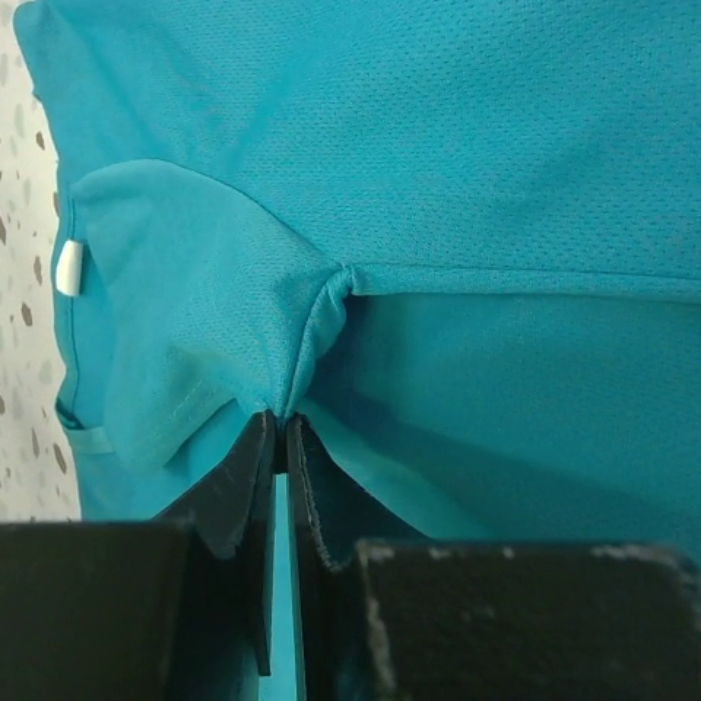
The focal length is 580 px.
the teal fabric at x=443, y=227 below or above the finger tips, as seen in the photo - above
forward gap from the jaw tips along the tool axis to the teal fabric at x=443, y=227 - 0.8 inches
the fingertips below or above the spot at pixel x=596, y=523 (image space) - above
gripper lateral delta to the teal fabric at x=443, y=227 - 1.4 inches right
